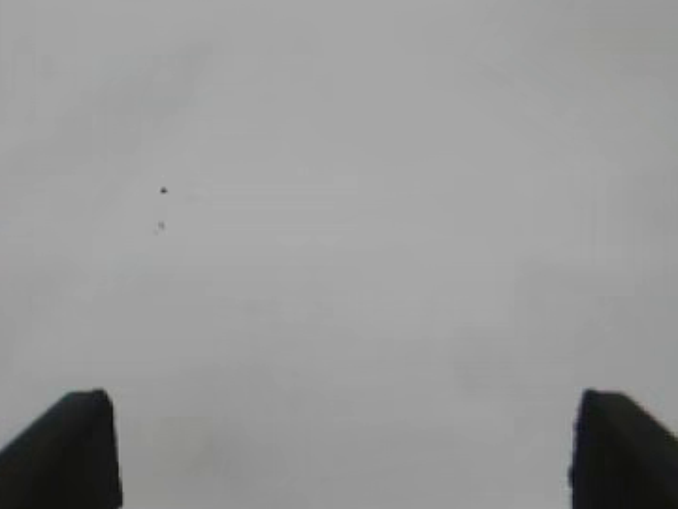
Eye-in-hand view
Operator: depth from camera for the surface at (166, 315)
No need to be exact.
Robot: It's about 41 centimeters away.
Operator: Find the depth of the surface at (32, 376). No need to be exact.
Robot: 39 centimeters.
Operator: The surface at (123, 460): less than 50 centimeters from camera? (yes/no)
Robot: yes
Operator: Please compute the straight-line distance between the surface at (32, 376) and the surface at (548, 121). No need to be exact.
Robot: Around 25 centimeters.
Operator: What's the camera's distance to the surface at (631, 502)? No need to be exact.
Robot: It's 11 centimeters away.
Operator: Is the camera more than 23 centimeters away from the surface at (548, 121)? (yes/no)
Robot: yes
